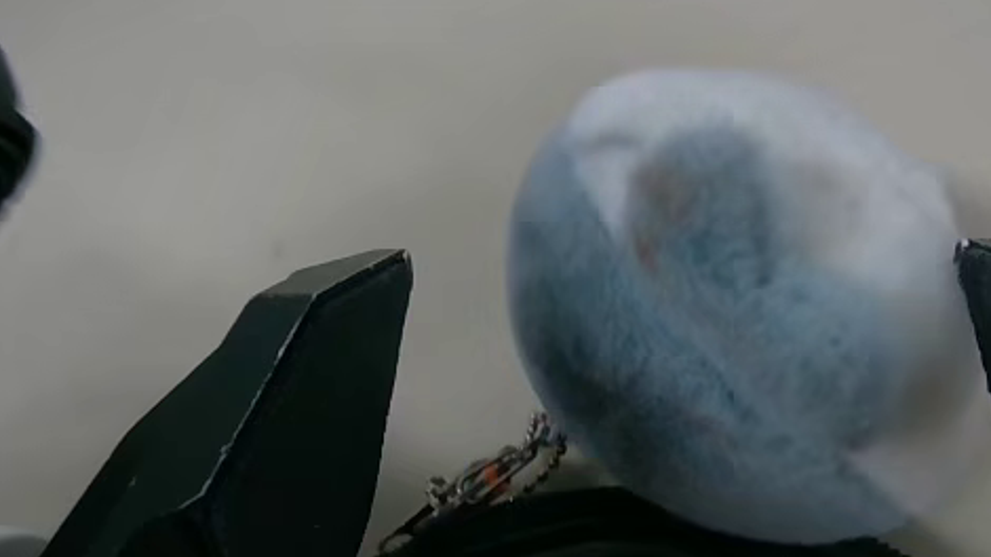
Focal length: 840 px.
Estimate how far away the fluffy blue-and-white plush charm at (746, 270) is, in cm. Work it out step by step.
True span ≈ 5.8 cm
Edge pixels: (746, 74), (746, 534)
Apparent span = 534 − 74 = 460 px
Distance from the camera = focal length × true span / apparent span = 840 × 5.8 / 460 = 10.6 cm
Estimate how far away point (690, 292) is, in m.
0.10
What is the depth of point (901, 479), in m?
0.10
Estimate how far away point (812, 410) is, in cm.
9.6
